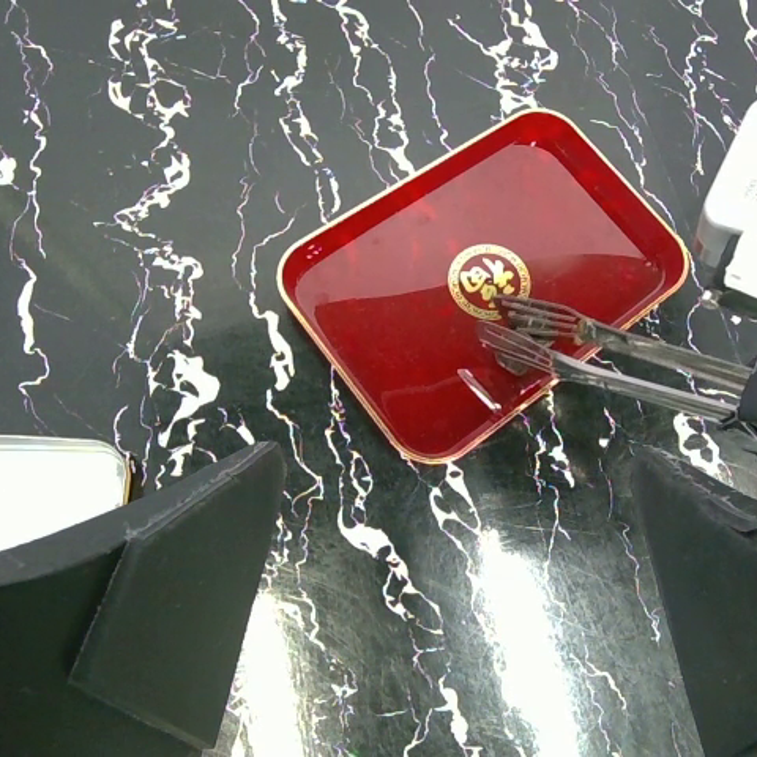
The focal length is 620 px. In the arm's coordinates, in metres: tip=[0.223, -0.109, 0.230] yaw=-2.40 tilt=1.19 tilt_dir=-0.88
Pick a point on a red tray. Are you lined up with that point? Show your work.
Red tray: at (524, 212)
Going straight down, the gripper lands at: (414, 535)
Error right in the image: about 0.068 m
Error up in the image: about 0.221 m
Image right, in the arm's axes = (cos(yaw), sin(yaw)) = (cos(-2.40), sin(-2.40)) = (-0.737, -0.675)
Image up, in the arm's axes = (-sin(yaw), cos(yaw)) = (0.675, -0.737)
Move = error right * image right + error up * image up = 0.068 * (-0.737, -0.675) + 0.221 * (0.675, -0.737) = (0.099, -0.209) m
New position = tip + move = (0.223, -0.109) + (0.099, -0.209) = (0.322, -0.318) m
Length of the move = sqrt(0.099^2 + (-0.209)^2) = 0.231 m
Lined up (within 0.02 m)? 0.231 >= 0.02, so no
